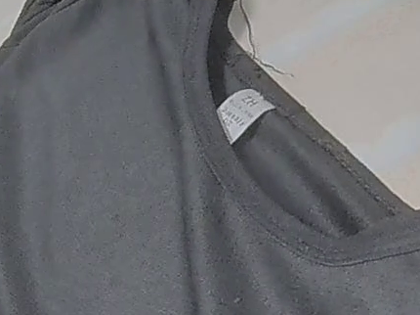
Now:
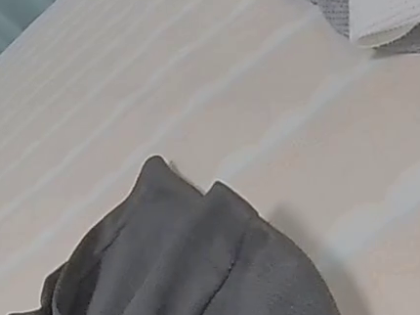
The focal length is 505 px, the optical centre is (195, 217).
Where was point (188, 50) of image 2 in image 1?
out of view
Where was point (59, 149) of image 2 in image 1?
out of view
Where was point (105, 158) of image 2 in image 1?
out of view
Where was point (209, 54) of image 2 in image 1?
out of view
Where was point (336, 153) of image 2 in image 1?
out of view
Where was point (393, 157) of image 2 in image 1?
out of view
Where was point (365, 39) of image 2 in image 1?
out of view
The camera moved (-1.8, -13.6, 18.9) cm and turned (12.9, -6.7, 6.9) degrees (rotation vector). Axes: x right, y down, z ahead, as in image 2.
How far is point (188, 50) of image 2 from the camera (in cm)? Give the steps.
Match in image 1: out of view, so can't triangulate
Estimated depth ≈ 35.4 cm
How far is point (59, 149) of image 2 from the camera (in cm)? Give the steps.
Match in image 1: out of view, so can't triangulate
Estimated depth ≈ 41.2 cm
